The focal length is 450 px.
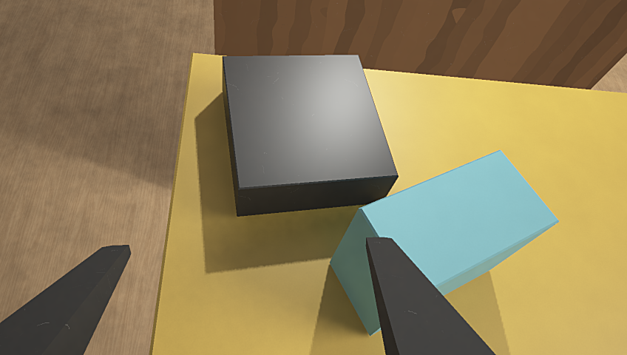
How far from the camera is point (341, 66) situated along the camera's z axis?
32.8 centimetres

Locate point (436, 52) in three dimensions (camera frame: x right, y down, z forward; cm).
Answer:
(22.5, -22.8, 81.6)

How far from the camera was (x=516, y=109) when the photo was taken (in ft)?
1.278

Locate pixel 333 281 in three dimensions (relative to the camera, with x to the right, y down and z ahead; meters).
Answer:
(0.013, 0.065, 0.280)

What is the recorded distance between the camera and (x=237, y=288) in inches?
10.51

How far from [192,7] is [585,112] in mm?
1590

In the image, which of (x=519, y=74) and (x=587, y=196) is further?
(x=519, y=74)

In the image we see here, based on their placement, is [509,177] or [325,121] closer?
[509,177]

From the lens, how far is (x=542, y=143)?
0.373 m

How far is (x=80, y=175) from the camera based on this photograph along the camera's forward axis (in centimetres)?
125.9

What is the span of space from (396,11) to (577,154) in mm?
450

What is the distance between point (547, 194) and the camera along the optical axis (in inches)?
13.59

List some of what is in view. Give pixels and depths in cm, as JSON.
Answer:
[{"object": "block", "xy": [444, 228], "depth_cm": 22.3}, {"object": "box", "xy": [303, 134], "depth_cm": 28.9}]

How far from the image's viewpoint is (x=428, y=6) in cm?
72.9

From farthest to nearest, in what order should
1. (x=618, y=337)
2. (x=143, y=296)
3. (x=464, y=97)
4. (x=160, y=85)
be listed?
(x=160, y=85) > (x=143, y=296) > (x=464, y=97) > (x=618, y=337)

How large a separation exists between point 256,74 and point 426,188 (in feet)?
0.481

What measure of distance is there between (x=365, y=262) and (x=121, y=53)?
60.09 inches

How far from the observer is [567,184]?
0.354 meters
